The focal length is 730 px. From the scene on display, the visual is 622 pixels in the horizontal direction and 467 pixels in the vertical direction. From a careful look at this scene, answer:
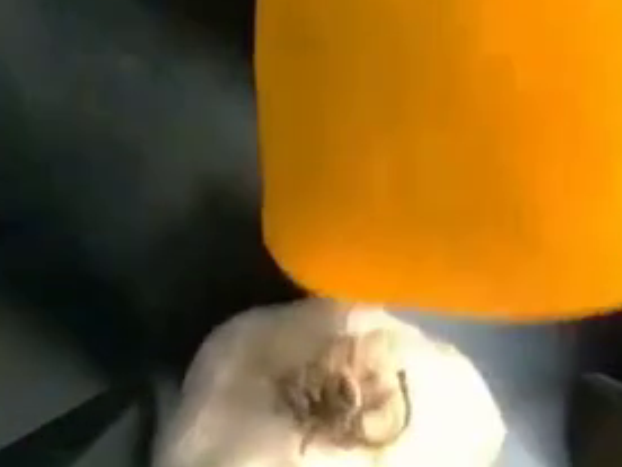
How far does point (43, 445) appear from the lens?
79 millimetres

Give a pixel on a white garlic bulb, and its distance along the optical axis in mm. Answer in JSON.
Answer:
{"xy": [327, 465], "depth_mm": 93}

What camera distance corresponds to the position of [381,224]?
0.076m

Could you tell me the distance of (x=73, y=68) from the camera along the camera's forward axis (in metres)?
0.095

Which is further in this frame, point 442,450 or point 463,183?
point 442,450

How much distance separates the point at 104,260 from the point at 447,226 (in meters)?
0.056

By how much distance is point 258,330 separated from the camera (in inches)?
4.21

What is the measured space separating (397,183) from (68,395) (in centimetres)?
7.2

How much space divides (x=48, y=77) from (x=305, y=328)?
1.89 inches

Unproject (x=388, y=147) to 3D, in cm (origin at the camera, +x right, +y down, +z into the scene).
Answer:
(0.8, -0.8, 7.3)

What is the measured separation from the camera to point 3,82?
0.306ft

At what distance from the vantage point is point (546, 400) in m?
0.152

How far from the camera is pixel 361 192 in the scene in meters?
0.076

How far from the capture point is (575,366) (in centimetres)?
15.0

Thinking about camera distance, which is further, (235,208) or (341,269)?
(235,208)

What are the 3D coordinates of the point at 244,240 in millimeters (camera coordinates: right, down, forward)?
(-10, 1, 115)

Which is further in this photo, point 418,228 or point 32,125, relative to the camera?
point 32,125

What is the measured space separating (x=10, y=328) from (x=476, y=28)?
0.081 metres
